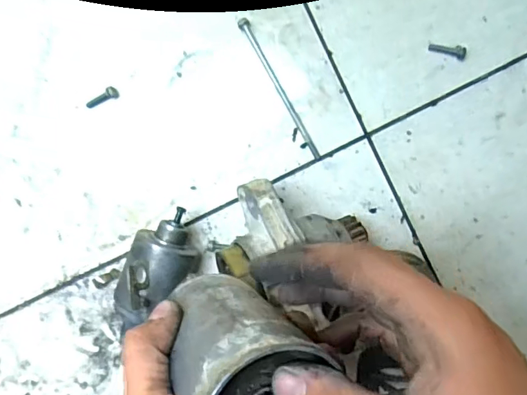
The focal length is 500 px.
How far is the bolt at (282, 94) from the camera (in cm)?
40.3
